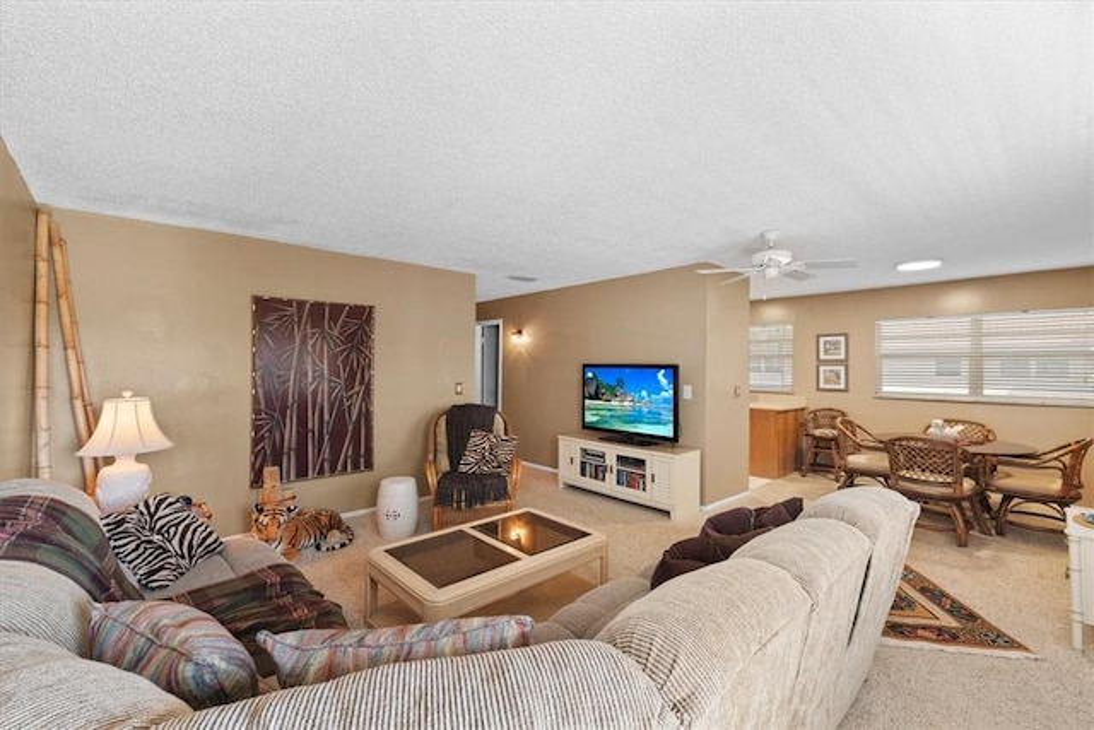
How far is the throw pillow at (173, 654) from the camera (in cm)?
90.0
